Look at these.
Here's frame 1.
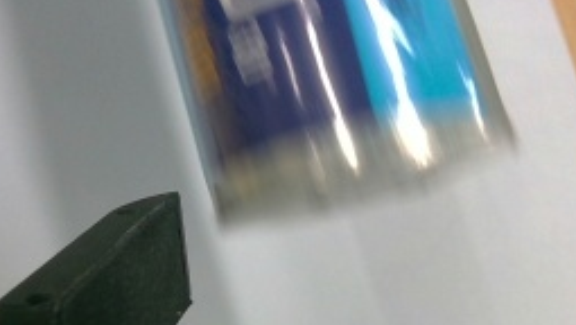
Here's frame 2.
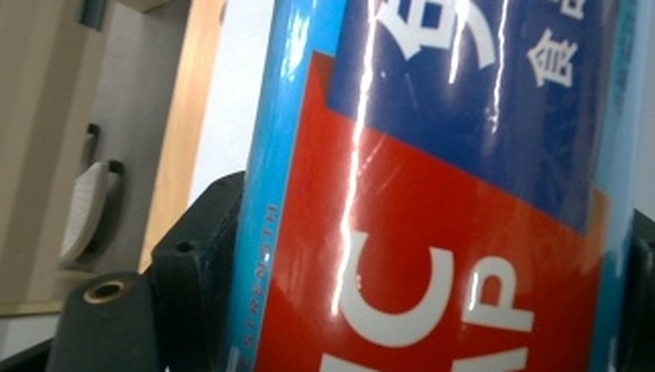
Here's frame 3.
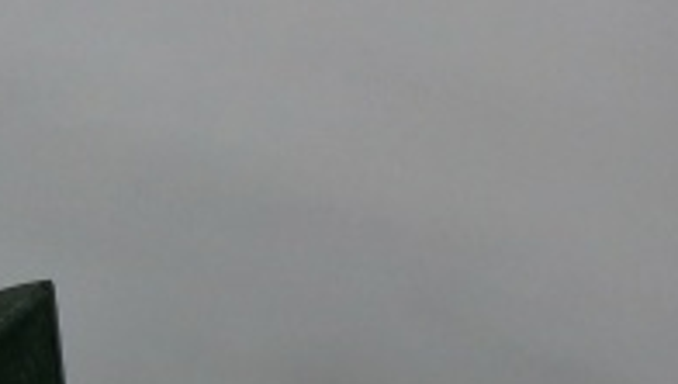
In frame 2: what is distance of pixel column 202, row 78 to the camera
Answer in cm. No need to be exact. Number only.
43
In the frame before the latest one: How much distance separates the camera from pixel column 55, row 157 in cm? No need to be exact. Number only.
120
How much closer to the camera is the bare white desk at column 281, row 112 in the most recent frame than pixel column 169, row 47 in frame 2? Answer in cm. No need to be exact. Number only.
136
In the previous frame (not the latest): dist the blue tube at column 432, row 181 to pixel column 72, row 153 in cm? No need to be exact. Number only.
137
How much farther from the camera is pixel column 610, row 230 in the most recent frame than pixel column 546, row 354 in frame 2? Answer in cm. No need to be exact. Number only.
15
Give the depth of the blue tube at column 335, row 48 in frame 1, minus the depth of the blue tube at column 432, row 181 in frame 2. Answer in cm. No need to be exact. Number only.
6
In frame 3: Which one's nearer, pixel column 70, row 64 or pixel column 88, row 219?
pixel column 88, row 219
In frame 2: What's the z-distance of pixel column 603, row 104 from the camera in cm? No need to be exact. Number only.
6
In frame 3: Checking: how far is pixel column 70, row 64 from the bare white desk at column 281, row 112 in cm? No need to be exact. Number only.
6
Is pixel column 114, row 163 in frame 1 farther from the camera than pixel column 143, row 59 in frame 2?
nope
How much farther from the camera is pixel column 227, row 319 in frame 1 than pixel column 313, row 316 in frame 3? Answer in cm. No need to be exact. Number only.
6
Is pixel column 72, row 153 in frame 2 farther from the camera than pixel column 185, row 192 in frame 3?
yep
